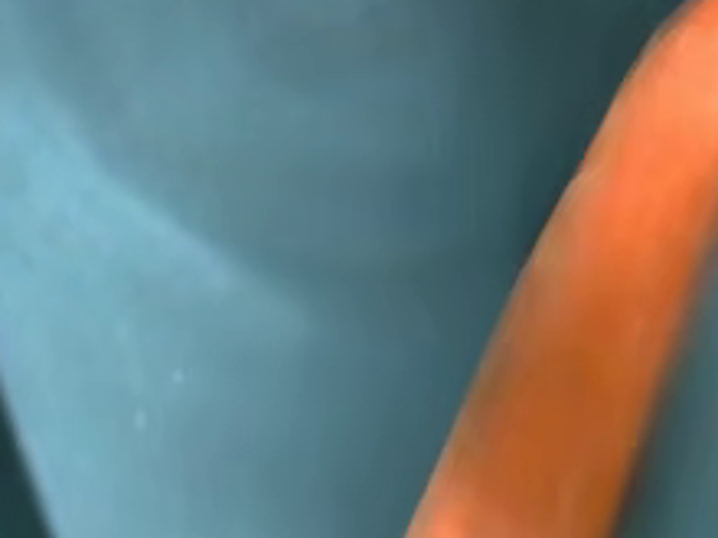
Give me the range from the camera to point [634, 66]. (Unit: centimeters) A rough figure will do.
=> It's about 13 cm away.
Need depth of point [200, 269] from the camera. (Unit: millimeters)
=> I'd say 155 mm.
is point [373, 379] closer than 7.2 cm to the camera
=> no
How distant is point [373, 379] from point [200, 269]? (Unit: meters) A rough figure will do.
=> 0.03 m or so.
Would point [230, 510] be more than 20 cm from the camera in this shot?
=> no
